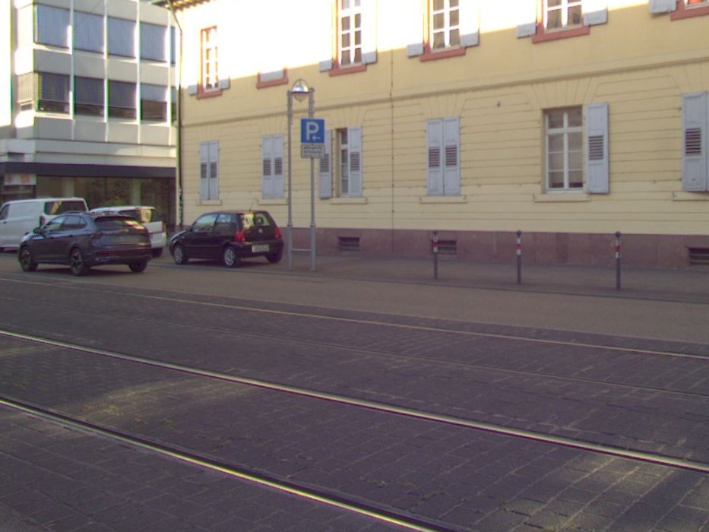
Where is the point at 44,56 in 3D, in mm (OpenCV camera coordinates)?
(-15021, -9963, 37523)

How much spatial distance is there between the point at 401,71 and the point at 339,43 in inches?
114

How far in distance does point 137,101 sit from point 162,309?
3213cm

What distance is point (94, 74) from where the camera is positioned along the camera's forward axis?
1548 inches

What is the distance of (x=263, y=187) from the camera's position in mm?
25156

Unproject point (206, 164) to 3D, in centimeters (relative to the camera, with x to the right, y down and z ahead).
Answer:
(-520, -353, 2719)

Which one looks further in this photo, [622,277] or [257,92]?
[257,92]

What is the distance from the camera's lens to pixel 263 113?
977 inches

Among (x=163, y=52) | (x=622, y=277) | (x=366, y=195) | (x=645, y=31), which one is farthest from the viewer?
(x=163, y=52)

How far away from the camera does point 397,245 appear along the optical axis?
21.2 metres

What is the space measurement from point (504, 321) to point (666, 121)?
27.5 feet

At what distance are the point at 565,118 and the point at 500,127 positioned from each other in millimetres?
1732

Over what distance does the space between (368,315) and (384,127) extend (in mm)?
12084

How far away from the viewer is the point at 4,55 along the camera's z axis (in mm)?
38566

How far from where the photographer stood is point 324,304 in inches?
481

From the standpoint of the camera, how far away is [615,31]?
53.3ft

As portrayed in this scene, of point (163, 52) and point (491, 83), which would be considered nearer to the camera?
point (491, 83)

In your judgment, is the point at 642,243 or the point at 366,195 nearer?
the point at 642,243

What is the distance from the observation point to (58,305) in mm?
12345

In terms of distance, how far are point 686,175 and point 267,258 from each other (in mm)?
10906

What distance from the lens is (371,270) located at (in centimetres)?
1833

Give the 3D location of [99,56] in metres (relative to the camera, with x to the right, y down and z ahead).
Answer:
(-13.11, -10.55, 39.65)

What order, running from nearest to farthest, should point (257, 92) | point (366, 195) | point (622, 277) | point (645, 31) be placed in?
point (622, 277) < point (645, 31) < point (366, 195) < point (257, 92)
